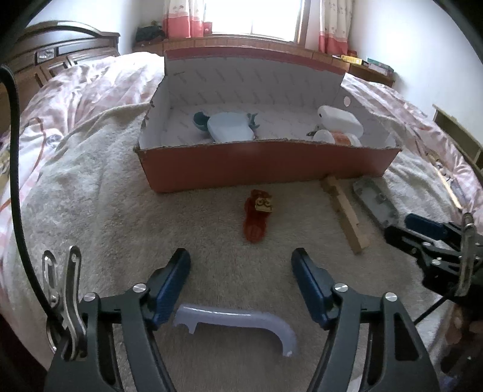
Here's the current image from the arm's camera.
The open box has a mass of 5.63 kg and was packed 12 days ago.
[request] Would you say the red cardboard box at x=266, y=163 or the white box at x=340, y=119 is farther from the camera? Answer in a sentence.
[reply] Of the two, the red cardboard box at x=266, y=163 and the white box at x=340, y=119, the farther is the white box.
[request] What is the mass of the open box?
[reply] 5.63 kg
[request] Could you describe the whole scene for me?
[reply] An open box, red on the outside and pale grey inside, sits on a grey cloth with a couple of light-coloured objects in it. In front of it lie several small items, including a dark red one, a tan stick-like piece, a grey piece and a pale lavender curved handle. Black gripper fingers reach in from the bottom and right edges, and a window with curtains is in the background.
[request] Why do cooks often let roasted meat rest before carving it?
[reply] Resting helps the meat hold on to more of its juices when it is cut.
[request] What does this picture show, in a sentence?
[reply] Black robotic grippers are positioned over a grey cloth where small objects lie in front of an open red and grey box.
